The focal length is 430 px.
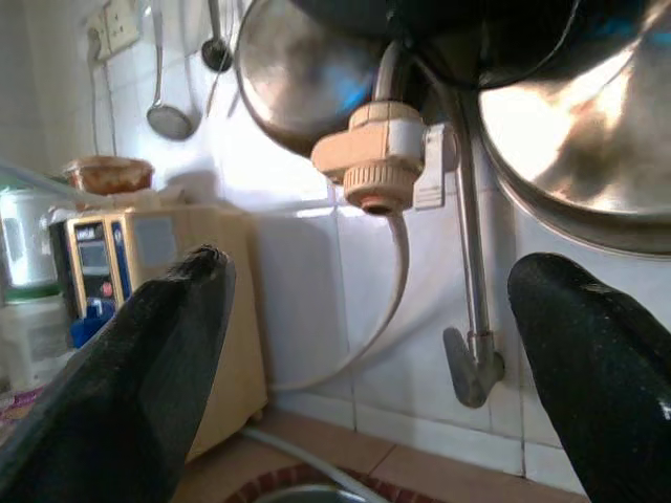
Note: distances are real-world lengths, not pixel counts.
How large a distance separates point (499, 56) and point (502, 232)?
5.84 inches

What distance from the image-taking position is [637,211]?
10.30 inches

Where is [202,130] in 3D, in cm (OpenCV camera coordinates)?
(-18.6, -16.1, 59.5)

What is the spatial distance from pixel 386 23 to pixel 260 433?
1.472ft

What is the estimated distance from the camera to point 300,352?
53.1 cm

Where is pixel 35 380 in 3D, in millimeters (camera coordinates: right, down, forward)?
(-416, 190, 584)

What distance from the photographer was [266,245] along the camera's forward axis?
54.5cm

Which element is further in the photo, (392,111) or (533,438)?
(533,438)

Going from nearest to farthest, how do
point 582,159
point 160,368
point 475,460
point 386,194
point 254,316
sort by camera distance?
point 160,368 < point 386,194 < point 582,159 < point 475,460 < point 254,316

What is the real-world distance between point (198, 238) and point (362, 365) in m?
0.232

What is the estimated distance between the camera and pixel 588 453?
7.2cm

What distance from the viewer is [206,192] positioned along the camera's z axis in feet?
1.985

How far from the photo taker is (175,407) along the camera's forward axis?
0.221 feet

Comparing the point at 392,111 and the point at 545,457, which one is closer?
the point at 392,111

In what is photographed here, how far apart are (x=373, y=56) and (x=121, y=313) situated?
0.947 feet

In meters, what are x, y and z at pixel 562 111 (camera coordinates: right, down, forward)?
(0.153, -0.089, 0.280)

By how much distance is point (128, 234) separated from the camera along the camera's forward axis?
15.71 inches

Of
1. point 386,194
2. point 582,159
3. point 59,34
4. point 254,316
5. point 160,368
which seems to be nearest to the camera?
point 160,368

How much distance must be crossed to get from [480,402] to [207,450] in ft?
0.949

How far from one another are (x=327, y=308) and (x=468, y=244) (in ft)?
0.651

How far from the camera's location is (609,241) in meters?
0.304

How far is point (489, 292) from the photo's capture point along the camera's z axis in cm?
38.6
